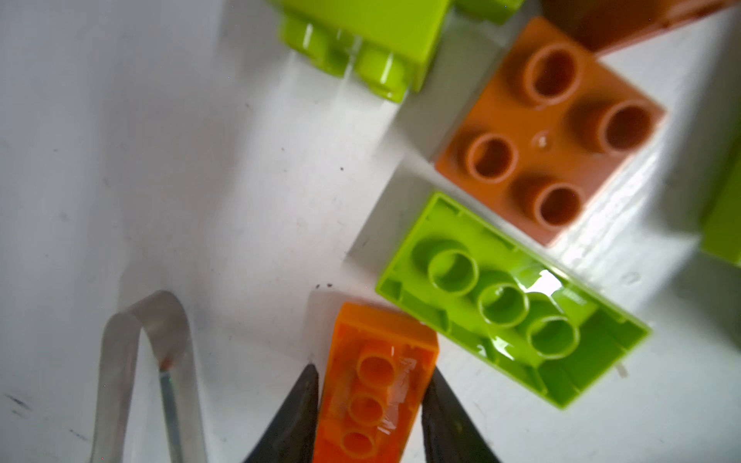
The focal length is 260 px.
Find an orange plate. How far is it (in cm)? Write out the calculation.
Location: (559, 121)
Endpoints: (484, 89), (607, 181)
Size in the image = sqrt((607 - 484)^2 + (181 - 89)^2) = 154 px
True size ≈ 3.0 cm
Depth = focal length * true size / size in the image = 260 * 3.0 / 154 = 5.1 cm
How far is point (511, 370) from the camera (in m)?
0.078
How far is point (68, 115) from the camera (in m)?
0.090
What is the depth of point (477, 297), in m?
0.073
